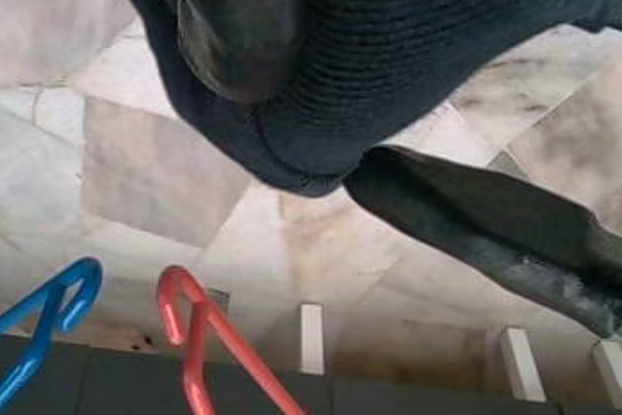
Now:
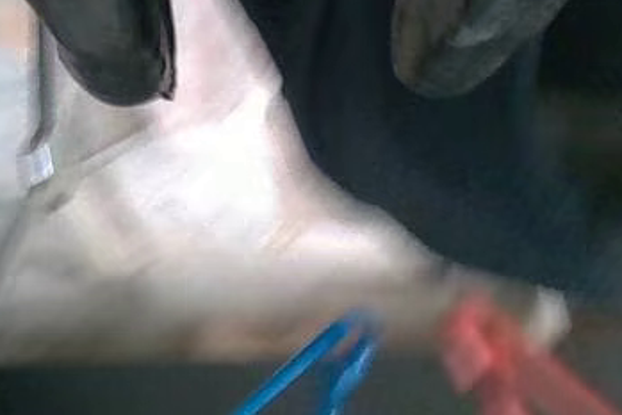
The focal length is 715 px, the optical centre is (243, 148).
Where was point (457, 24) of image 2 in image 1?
on the gripper
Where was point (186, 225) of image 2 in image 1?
out of view
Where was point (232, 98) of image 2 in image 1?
[62, 70]
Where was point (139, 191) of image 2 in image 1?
out of view
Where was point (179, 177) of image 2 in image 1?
out of view
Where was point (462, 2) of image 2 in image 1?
on the gripper
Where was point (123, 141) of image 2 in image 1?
out of view
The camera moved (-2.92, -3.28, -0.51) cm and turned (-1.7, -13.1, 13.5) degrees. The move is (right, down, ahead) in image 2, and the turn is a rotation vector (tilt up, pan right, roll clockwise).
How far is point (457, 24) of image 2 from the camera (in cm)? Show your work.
Same point in image 1: it moves with the camera, so can't triangulate
Estimated depth ≈ 7.9 cm
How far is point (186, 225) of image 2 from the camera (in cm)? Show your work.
Same point in image 1: out of view, so can't triangulate
Estimated depth ≈ 123.0 cm
